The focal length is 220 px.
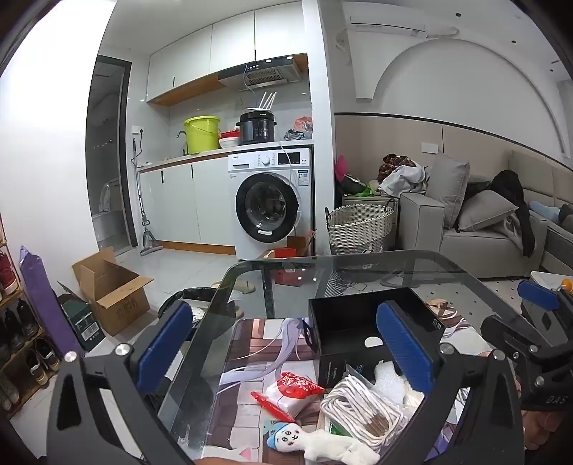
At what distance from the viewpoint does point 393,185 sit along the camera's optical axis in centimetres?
145.6

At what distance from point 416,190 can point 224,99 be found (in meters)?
2.012

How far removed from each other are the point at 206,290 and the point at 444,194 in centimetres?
141.8

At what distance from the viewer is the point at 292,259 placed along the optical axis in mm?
666

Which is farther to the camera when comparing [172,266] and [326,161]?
[172,266]

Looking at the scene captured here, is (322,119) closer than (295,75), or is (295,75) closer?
(322,119)

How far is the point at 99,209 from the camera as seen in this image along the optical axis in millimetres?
1597

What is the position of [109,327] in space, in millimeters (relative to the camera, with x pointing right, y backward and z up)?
(-891, -782, -454)

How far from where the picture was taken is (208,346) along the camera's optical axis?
32.1 cm

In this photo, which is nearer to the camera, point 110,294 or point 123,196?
point 110,294

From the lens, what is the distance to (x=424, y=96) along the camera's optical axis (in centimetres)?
139.7

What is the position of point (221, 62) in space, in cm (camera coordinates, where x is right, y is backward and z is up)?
(-56.3, -143.5, 155.6)

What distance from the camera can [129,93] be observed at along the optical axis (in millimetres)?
1483

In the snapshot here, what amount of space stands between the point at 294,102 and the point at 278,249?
1417mm

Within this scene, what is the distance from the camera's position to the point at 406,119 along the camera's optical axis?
5.010ft

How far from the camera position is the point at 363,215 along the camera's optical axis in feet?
4.822

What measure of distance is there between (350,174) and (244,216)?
3.020 feet
